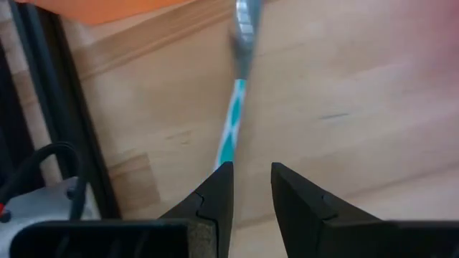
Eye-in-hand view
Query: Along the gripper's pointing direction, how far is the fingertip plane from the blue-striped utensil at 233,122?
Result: roughly 56 mm
